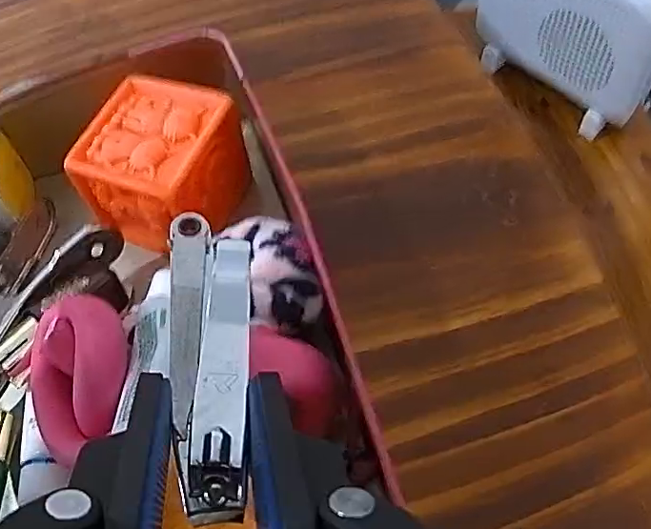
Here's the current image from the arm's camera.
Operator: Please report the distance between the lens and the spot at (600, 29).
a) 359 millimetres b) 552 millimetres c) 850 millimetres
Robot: b
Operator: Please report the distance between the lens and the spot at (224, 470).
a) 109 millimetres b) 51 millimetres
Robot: a
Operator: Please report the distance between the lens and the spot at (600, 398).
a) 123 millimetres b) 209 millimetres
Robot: b
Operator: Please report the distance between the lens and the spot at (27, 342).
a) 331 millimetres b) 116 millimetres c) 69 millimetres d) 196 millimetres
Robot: d
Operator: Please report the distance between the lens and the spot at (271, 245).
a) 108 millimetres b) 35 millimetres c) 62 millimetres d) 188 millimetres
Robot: d
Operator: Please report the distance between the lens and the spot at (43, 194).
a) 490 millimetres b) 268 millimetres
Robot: b
